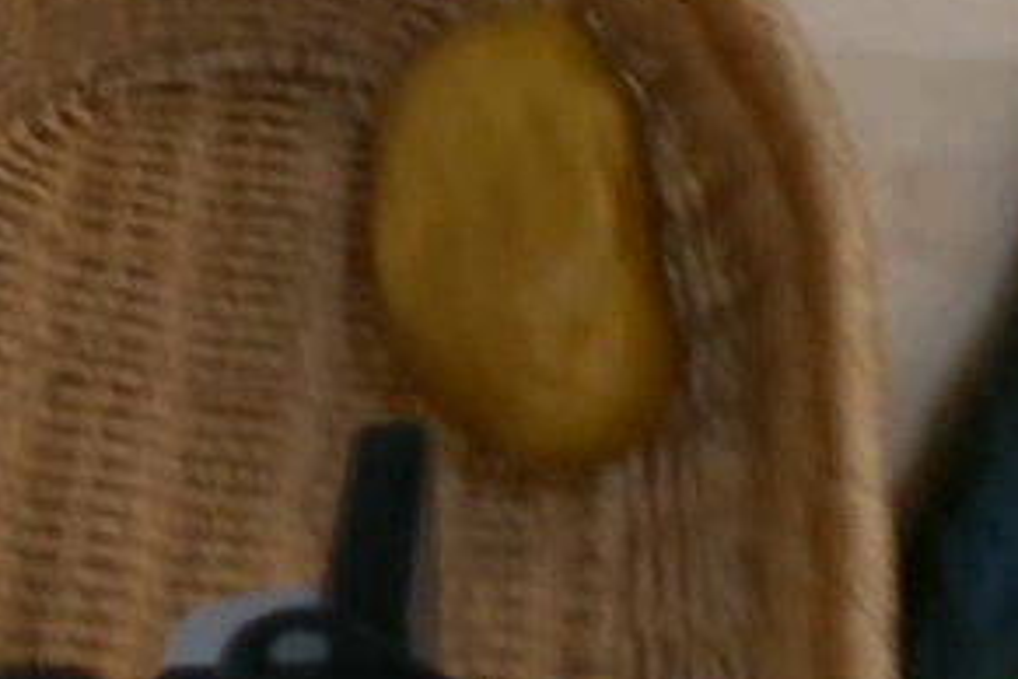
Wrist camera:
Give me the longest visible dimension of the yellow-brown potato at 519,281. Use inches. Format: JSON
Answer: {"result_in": 3.5}
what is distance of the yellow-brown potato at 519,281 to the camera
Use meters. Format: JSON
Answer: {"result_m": 0.395}
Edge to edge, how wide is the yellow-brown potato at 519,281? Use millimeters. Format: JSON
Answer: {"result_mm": 53}
